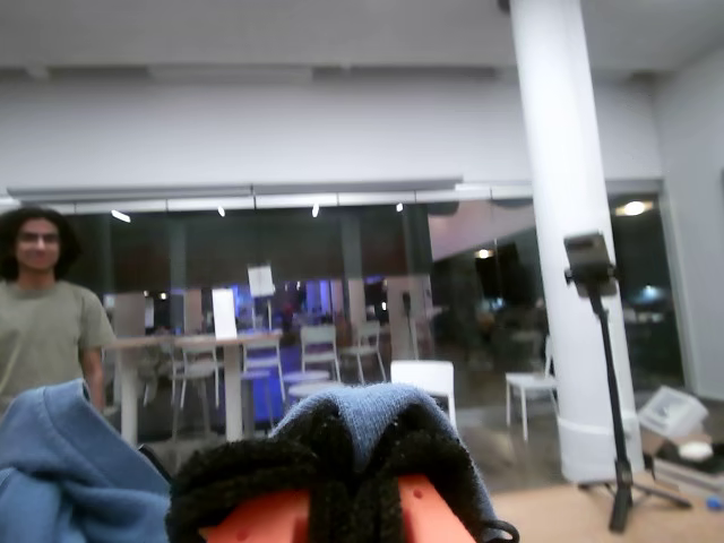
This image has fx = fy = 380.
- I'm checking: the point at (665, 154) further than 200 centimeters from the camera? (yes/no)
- yes
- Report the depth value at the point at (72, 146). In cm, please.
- 306.7 centimeters, roughly.
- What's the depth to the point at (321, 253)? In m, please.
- 3.679 meters, roughly.
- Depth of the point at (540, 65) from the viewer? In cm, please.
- The depth is 264.9 centimeters.
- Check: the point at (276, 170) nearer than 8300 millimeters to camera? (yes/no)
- yes
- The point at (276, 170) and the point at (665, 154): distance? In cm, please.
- My estimate is 403.1 centimeters.
